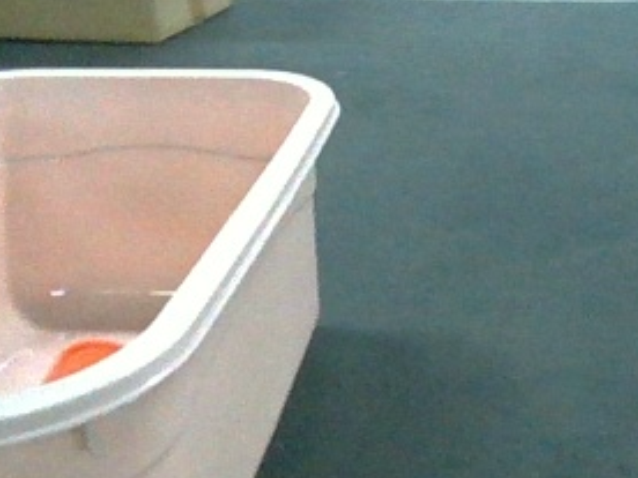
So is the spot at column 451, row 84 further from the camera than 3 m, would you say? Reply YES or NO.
NO
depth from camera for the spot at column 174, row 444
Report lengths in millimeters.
321 mm
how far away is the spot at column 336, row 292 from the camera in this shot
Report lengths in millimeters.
633 mm
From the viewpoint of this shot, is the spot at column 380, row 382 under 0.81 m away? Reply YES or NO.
YES
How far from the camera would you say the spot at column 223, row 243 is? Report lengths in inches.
13.5 in
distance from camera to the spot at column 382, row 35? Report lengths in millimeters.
1310 mm
